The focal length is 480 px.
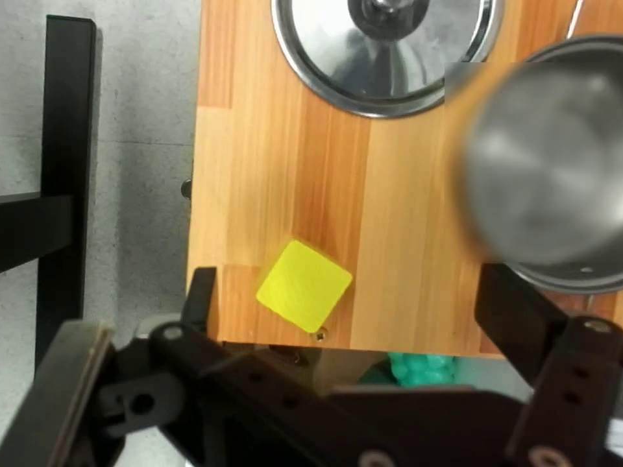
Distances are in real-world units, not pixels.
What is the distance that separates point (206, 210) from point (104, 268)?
61.8cm

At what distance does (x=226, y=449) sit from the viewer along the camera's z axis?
96mm

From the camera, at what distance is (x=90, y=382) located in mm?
90

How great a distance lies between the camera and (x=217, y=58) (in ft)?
0.694

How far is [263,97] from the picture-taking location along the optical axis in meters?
0.216

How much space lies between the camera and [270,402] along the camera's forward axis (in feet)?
0.281

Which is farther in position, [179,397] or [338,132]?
[338,132]

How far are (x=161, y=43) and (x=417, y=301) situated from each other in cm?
65.3

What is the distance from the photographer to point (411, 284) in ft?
0.786

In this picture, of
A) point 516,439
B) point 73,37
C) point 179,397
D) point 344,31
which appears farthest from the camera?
point 73,37

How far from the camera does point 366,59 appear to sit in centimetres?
22.3

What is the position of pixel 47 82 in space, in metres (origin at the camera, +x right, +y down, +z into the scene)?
(-0.395, -0.227, 0.686)

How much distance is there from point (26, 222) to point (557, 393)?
0.616 m

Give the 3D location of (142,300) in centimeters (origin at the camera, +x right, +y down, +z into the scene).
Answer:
(-28.2, 11.2, 77.3)

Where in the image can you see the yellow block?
[304, 285]

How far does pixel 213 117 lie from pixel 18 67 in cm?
67.2

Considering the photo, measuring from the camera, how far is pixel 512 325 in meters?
0.148

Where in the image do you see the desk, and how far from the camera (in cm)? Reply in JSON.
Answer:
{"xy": [397, 194], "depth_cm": 23.3}

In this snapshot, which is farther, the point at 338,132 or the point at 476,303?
the point at 338,132
